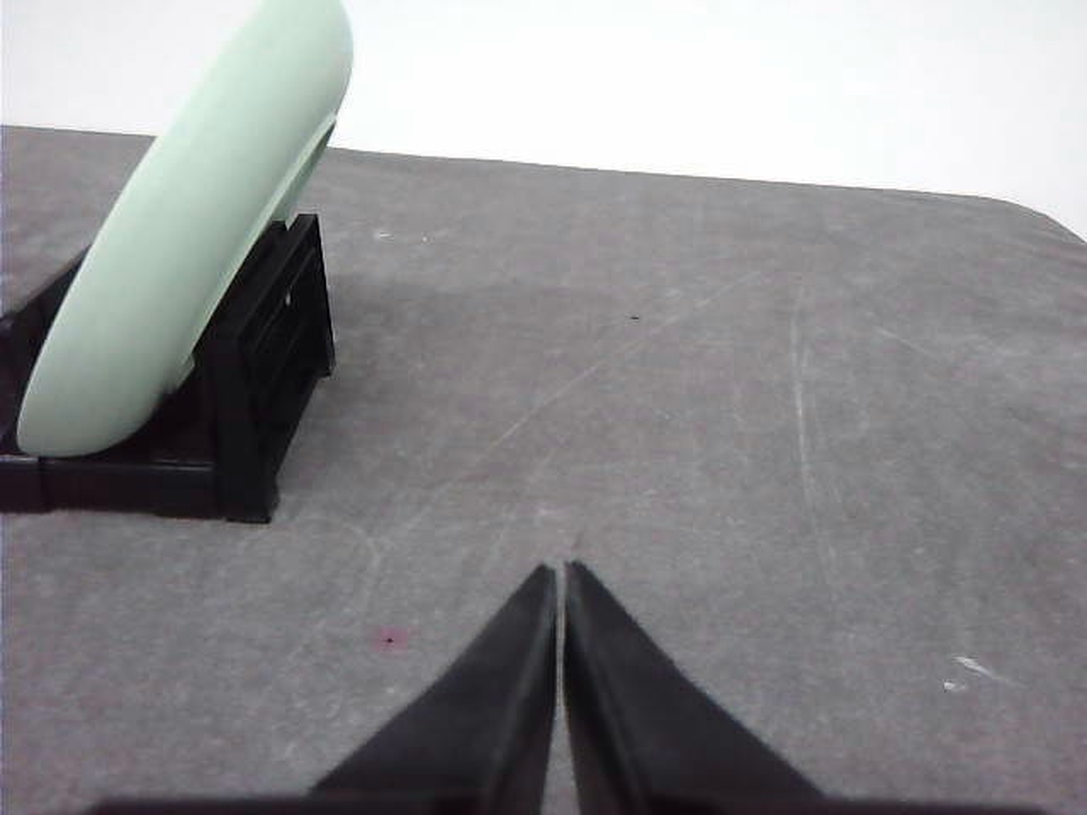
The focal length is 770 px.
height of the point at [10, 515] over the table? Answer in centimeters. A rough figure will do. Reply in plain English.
Relative to the table, the height of the point at [10, 515] is 0 cm.

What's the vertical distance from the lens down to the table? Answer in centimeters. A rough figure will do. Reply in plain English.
The lens's height over the table is 21 cm.

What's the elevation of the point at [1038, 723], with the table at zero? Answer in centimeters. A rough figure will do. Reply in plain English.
The point at [1038, 723] is 0 cm above the table.

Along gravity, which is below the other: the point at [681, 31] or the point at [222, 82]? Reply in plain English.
Of the point at [681, 31] and the point at [222, 82], the point at [681, 31] is lower.

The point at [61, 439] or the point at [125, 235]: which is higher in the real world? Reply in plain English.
Of the point at [61, 439] and the point at [125, 235], the point at [125, 235] is higher.

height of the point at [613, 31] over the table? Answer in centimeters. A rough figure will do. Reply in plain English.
The point at [613, 31] is 11 cm above the table.

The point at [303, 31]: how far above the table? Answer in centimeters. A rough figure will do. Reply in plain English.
Measured up from the table, the point at [303, 31] is at 17 cm.

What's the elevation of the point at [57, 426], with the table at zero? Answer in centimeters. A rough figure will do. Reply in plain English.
Measured up from the table, the point at [57, 426] is at 6 cm.

